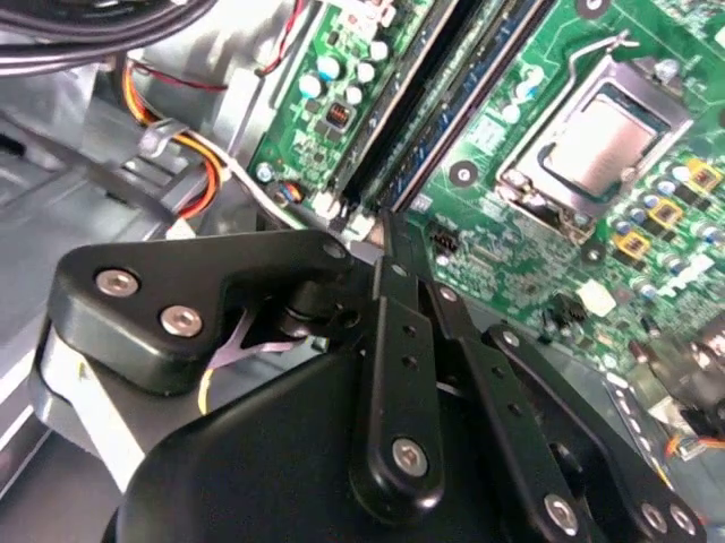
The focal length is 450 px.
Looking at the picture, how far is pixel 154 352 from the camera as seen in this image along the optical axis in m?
0.068

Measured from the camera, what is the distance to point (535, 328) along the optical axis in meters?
0.234

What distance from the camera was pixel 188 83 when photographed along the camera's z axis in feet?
0.613

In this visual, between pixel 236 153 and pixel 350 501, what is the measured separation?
0.168m

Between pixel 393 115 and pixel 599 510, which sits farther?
pixel 393 115

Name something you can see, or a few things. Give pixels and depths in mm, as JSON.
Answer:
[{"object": "processor socket", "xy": [600, 140], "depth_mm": 175}]

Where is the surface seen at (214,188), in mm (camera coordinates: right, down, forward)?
(-58, -31, 176)

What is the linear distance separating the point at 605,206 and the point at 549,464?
0.147 metres

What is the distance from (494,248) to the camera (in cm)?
21.0

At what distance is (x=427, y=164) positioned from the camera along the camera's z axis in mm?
182

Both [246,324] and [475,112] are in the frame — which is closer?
[246,324]

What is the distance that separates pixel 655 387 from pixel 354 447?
0.727 ft

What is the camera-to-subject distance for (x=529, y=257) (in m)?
0.211

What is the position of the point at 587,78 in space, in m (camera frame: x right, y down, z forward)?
(0.084, -0.071, 0.165)

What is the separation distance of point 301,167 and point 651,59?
0.140 metres

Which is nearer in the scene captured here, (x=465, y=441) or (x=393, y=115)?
(x=465, y=441)

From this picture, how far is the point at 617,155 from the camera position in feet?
0.583

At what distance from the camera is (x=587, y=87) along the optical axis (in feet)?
0.546
